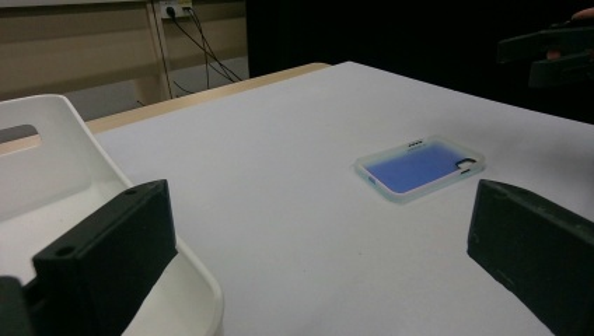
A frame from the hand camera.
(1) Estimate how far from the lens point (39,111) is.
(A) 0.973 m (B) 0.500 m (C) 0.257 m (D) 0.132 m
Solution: (C)
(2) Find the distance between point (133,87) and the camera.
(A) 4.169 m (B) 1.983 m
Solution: (B)
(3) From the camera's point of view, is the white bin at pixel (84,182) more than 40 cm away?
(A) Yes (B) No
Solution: (B)
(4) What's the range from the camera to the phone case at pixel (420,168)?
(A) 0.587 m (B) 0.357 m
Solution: (B)
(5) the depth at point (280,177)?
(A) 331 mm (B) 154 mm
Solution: (A)
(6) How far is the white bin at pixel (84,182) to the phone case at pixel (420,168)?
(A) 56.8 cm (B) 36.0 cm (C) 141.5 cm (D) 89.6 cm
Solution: (B)
